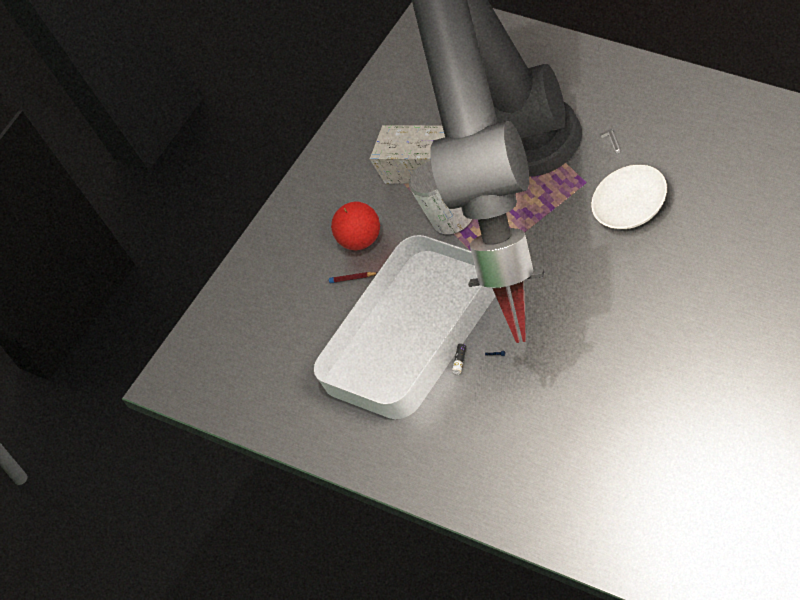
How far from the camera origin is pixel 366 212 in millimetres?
5543

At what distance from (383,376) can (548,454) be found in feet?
1.16

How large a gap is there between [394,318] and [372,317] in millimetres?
41

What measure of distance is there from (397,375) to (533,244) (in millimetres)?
307

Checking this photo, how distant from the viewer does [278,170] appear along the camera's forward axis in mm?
6902

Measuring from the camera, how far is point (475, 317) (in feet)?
17.67

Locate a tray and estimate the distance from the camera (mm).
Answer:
(404,328), 5442 mm

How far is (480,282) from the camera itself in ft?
16.79

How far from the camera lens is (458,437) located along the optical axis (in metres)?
5.27

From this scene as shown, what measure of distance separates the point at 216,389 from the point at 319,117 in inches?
59.83

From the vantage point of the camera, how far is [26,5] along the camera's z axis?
6678 mm

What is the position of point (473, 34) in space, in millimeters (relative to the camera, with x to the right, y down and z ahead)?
(110, -399, 5118)

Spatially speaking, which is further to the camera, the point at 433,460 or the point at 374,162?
the point at 374,162

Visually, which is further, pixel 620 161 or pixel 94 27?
pixel 94 27

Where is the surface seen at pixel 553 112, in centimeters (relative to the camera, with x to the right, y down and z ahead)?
(24.5, -30.0, 544.8)

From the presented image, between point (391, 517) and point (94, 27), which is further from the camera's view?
point (94, 27)

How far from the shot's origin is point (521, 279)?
5097 mm

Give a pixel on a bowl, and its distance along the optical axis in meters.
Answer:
(629, 196), 5.423 meters

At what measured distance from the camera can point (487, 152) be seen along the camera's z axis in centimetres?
501.1
